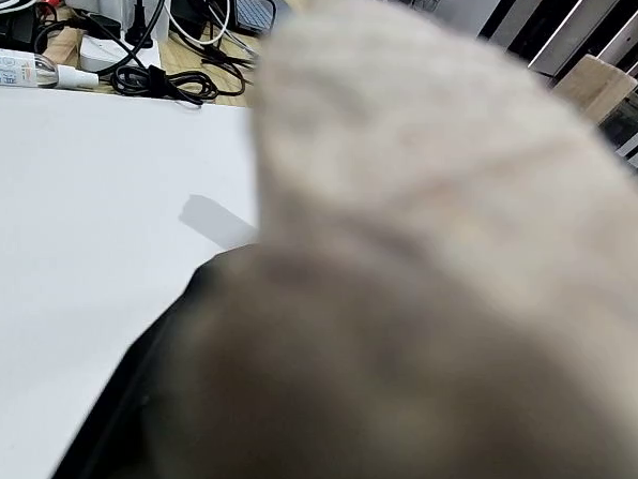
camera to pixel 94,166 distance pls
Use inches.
I'd estimate 11.3 inches.
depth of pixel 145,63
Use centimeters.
I'd estimate 39.0 centimeters.
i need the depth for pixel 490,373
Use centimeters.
Approximately 6.5 centimeters.
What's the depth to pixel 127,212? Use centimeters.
Roughly 26.8 centimeters.
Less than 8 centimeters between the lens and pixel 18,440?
No.
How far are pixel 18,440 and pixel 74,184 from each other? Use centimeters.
19.0 centimeters or so.
